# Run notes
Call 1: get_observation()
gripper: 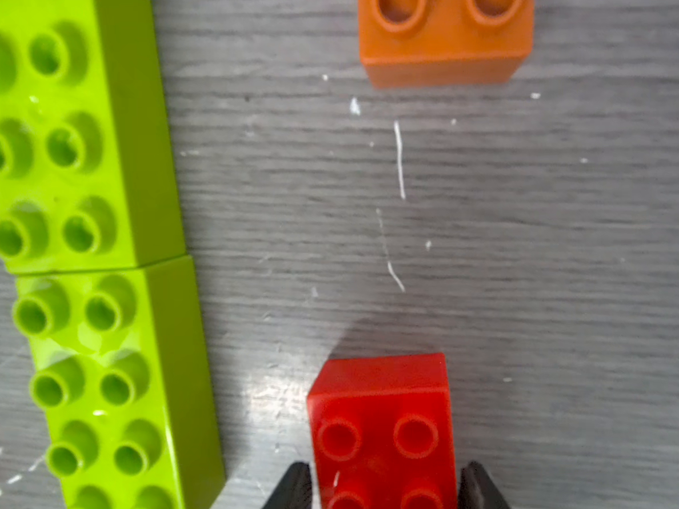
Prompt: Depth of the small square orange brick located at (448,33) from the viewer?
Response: 68mm

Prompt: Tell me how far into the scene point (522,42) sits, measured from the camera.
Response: 65mm

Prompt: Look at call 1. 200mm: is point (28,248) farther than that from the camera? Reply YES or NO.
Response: NO

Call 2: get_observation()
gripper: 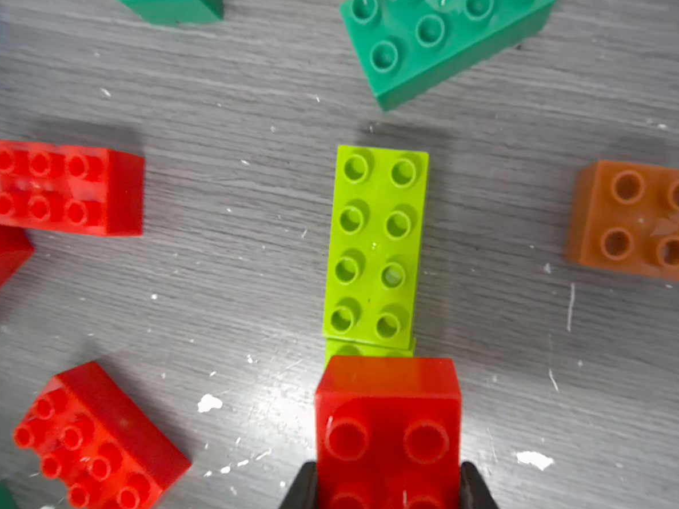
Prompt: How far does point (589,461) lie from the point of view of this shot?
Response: 132mm

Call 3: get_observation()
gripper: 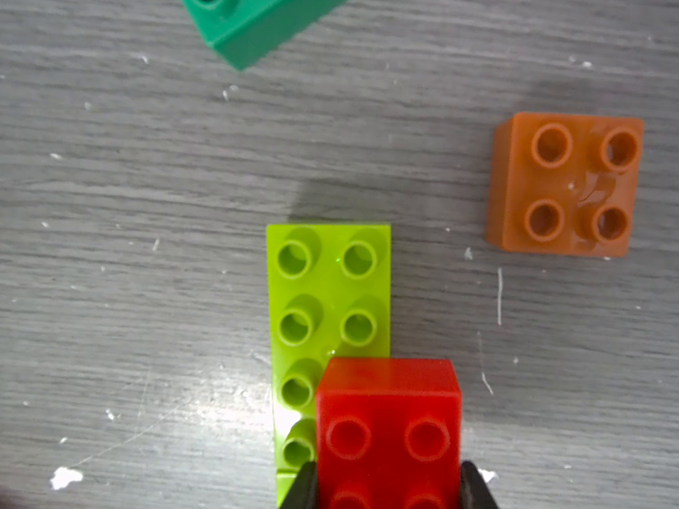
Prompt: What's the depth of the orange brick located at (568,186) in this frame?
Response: 87mm

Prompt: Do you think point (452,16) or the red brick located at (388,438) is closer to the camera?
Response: the red brick located at (388,438)

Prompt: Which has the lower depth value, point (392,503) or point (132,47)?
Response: point (392,503)

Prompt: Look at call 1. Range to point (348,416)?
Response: 79mm

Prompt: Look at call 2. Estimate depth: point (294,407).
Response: 166mm

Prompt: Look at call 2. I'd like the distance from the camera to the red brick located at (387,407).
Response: 76mm

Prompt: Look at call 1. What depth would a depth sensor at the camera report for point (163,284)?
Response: 96mm

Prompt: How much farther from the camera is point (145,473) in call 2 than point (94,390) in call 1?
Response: 71mm

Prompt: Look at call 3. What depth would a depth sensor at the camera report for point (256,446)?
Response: 130mm

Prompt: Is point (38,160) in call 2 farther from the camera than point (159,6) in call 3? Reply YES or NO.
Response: YES

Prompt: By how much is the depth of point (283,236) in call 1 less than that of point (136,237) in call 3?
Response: 25mm

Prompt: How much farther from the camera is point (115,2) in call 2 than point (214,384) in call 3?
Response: 49mm

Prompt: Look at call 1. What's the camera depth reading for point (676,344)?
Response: 82mm

